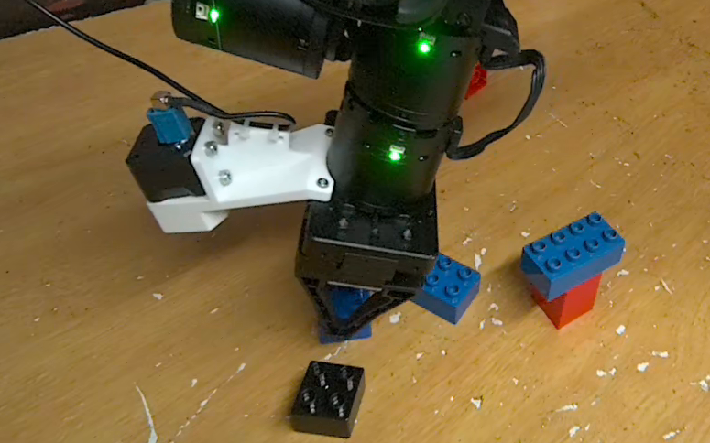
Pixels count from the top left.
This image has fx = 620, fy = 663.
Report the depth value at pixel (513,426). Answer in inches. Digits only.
14.5
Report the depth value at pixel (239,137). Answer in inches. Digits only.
13.2
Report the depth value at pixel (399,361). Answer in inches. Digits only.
15.9
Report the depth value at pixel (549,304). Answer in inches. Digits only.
16.0
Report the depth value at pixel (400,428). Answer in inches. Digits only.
14.8
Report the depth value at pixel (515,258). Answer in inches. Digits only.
17.8
